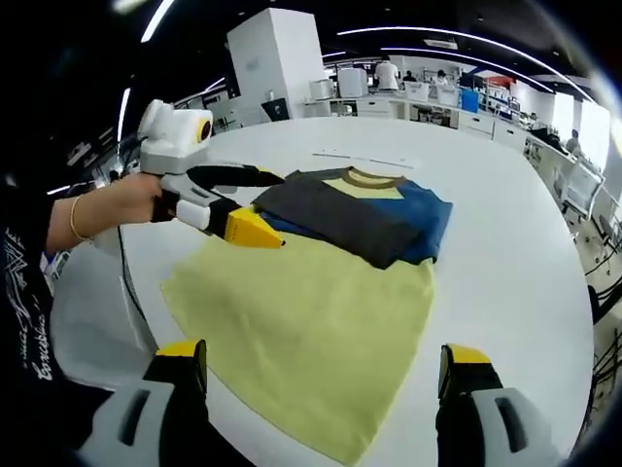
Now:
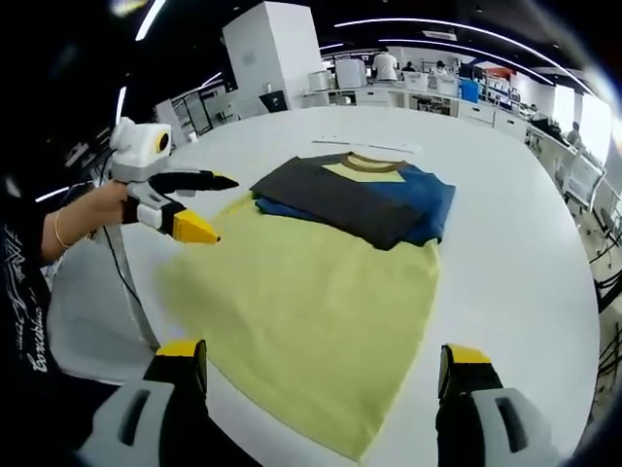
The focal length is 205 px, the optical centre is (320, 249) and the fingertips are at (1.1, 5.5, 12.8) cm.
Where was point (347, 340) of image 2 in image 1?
[344, 354]
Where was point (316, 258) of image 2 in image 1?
[315, 275]
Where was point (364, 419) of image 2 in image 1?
[358, 429]
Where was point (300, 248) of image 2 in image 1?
[300, 265]
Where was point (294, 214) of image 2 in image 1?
[295, 230]
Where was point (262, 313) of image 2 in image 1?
[263, 326]
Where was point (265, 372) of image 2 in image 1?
[264, 381]
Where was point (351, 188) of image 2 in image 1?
[350, 204]
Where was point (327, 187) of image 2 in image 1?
[327, 203]
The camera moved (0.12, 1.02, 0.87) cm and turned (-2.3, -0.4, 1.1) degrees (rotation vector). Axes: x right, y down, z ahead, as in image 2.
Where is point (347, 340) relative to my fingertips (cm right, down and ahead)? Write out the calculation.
In image 1: (344, 354)
Lens distortion: small
With the camera's turn undone = (344, 354) rotated by (2.3, 0.4, -1.1) degrees = (347, 343)
Shift in y = 343 - 340 = 3 px, too small to triangulate
Depth by eye ≈ 16.6 cm
Right of the camera ≈ 2.4 cm
Down from the camera ≈ 7.9 cm
Offset = (right, down, depth) - fingertips = (2.4, 7.9, 16.6) - (1.1, 5.5, 12.8) = (1.3, 2.4, 3.8) cm
Between the fingers? no
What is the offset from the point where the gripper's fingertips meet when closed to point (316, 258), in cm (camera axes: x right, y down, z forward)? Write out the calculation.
In image 1: (315, 275)
Lens distortion: small
With the camera's turn undone = (315, 275) rotated by (2.3, 0.4, -1.1) degrees = (317, 267)
Shift in y = 267 - 258 = 9 px, too small to triangulate
Depth by eye ≈ 23.6 cm
Right of the camera = (x - centre x) * depth / focal length = (316 - 320) * 23.6 / 205 = -0.5 cm
Down from the camera = (y - centre y) * depth / focal length = (258 - 249) * 23.6 / 205 = 1.0 cm
Offset = (right, down, depth) - fingertips = (-0.5, 1.0, 23.6) - (1.1, 5.5, 12.8) = (-1.6, -4.5, 10.8) cm
Between the fingers? no
